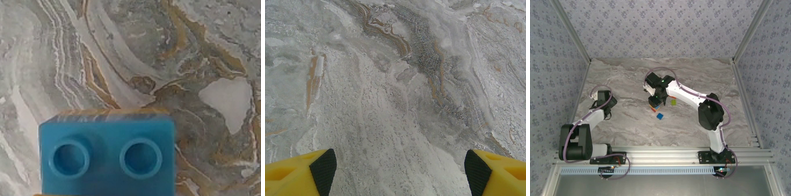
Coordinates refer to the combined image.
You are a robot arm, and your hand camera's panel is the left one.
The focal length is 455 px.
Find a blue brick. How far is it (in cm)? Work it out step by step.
Location: (108, 155)
Edges: (40, 158), (174, 158)
Apparent size = 174 − 40 = 134 px
True size ≈ 3.1 cm
Distance = focal length × true size ÷ apparent size = 455 × 3.1 ÷ 134 = 10.5 cm
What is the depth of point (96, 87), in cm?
17.9
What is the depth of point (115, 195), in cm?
10.6
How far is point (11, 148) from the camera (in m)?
0.187
